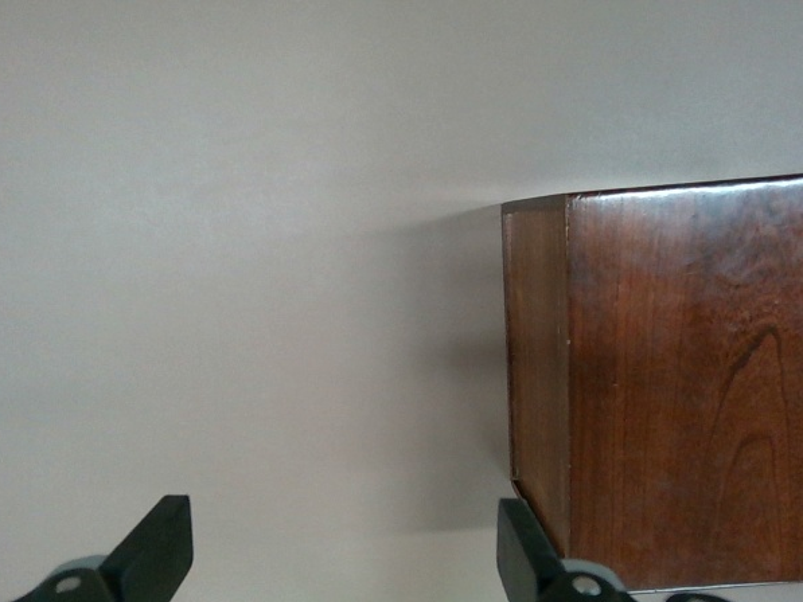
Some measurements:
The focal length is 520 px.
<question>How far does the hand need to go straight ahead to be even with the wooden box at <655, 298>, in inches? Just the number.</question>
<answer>9.5</answer>
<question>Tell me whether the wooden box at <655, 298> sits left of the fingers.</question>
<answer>No</answer>
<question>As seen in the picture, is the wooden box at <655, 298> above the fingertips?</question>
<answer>Yes</answer>
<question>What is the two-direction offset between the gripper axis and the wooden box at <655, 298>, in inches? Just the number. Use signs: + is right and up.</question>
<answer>[8.9, 2.5]</answer>
